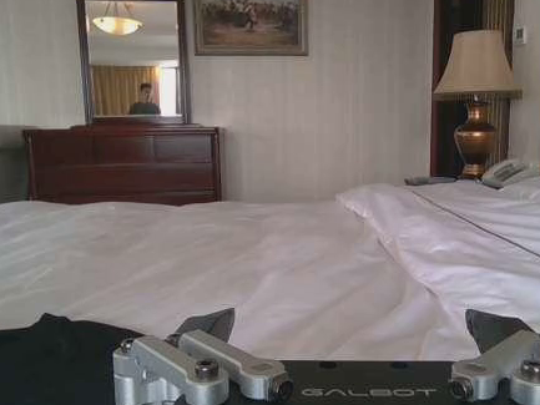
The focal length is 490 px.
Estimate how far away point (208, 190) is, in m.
3.131
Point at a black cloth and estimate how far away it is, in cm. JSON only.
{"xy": [28, 393], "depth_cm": 46.8}
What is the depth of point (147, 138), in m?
3.042
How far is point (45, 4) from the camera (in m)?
3.255
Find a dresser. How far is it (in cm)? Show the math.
Pixel: (166, 165)
Opposite edges: (28, 162), (219, 164)
Size in the image = sqrt((219 - 28)**2 + (164 - 162)**2) = 191 px
Actual size ~ 114.9 cm
Depth = focal length * actual size / size in the image = 490 * 114.9 / 191 = 294.8 cm
